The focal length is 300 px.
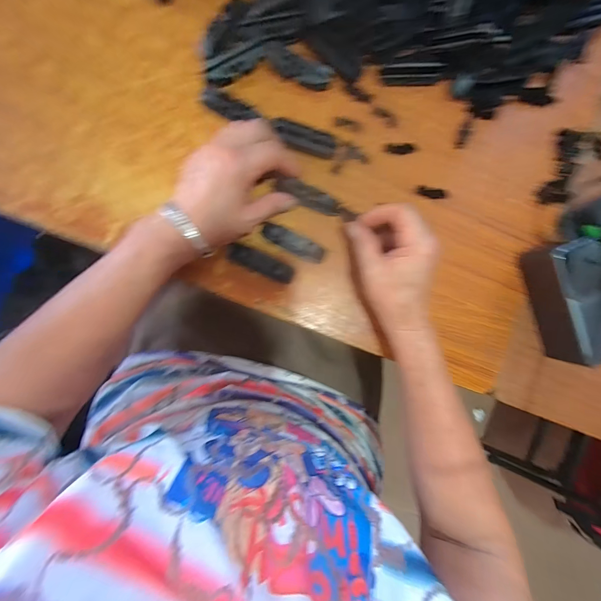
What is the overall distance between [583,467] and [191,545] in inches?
34.81

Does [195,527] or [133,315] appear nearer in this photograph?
[195,527]

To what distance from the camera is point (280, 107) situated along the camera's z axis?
0.316 metres

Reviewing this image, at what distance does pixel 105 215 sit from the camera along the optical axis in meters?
0.307

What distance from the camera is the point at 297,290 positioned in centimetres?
32.6

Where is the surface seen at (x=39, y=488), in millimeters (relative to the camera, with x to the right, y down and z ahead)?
(-168, 121, 195)

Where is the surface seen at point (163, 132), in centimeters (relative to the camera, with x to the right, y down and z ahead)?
(-14.2, -17.6, 31.5)

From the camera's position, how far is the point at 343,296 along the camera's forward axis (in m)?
0.327

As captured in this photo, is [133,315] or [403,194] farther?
[403,194]

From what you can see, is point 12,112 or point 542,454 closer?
point 12,112

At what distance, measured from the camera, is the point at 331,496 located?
235 millimetres

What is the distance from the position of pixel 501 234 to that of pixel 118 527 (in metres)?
0.432

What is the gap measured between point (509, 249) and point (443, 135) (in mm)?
150

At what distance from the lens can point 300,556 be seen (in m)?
0.185

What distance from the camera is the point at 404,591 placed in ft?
0.633

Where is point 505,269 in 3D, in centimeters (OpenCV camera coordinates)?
(23.9, -3.6, 33.9)

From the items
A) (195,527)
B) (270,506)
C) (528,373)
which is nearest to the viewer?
(195,527)

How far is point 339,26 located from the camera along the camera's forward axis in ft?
0.974

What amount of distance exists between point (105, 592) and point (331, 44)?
1.487 feet

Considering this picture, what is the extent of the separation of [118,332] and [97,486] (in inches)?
5.06

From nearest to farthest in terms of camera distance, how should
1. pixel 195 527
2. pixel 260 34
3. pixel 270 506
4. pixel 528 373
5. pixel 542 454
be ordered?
1. pixel 195 527
2. pixel 270 506
3. pixel 260 34
4. pixel 528 373
5. pixel 542 454

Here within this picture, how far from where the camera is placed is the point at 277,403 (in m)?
0.373

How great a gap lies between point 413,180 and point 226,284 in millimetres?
238
